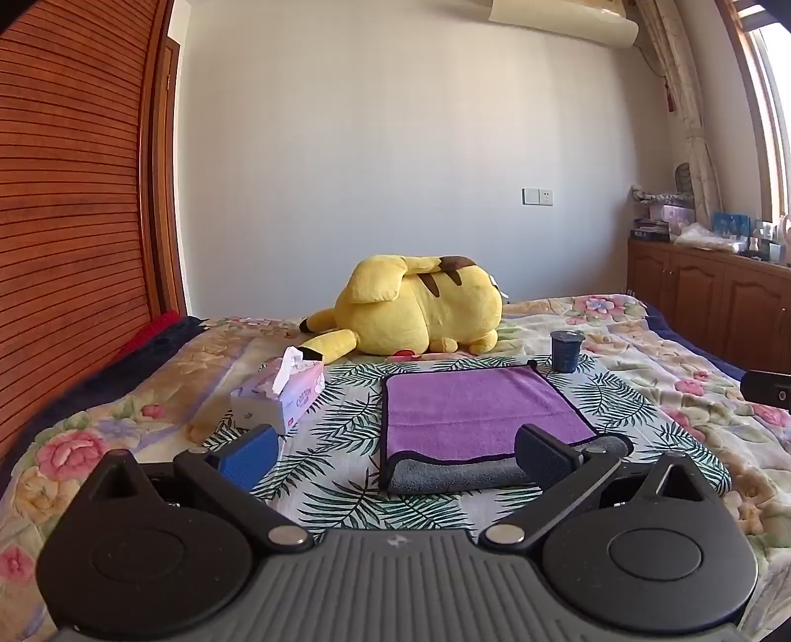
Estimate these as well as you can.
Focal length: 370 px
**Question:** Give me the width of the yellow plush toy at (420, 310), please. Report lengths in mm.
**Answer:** 208

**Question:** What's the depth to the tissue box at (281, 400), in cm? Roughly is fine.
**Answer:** 45

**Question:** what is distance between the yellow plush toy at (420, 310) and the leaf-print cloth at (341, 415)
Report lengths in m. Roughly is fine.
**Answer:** 0.35

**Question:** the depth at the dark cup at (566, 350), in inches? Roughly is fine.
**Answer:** 24

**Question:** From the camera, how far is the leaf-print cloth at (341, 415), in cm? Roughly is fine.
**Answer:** 52

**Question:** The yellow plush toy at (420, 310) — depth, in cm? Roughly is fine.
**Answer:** 79

